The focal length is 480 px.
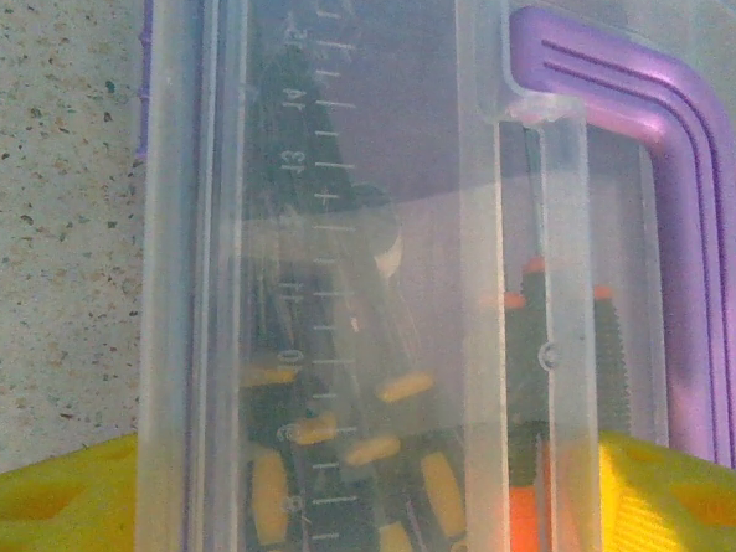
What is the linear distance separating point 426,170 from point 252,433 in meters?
0.05

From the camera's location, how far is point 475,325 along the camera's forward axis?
0.289 feet

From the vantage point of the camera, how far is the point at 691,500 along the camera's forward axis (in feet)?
0.23

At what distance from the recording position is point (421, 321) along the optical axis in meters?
0.09

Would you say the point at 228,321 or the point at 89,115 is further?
the point at 89,115

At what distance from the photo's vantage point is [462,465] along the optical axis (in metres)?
0.08

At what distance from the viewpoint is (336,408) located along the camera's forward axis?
0.254ft

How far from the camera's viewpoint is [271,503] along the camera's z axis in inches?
2.84

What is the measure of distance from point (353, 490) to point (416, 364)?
0.90 inches

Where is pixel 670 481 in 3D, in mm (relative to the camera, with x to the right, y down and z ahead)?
(44, 30, 69)

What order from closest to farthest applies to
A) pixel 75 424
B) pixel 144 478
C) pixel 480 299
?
1. pixel 144 478
2. pixel 480 299
3. pixel 75 424

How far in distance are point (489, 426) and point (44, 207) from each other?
0.16m

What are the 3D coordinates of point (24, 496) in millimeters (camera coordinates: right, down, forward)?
(-49, 31, 67)

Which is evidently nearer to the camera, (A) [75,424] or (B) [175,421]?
(B) [175,421]

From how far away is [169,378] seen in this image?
6.9 cm

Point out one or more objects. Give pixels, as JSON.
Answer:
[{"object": "purple handle", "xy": [696, 244]}, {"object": "clear lid", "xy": [340, 170]}]

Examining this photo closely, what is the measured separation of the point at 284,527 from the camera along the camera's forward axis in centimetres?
7.2

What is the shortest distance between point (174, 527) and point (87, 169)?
0.488 feet
